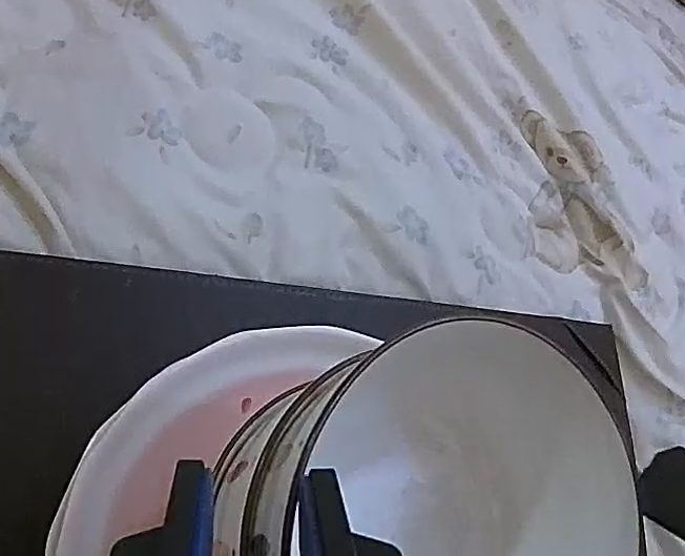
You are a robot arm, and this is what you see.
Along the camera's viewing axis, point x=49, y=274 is 0.244 m out.
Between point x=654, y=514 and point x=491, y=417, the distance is 0.056 m.
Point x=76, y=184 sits 0.268 m from the camera.
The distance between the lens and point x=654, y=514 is 0.154 m.
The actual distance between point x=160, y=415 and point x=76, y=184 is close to 0.124 m.
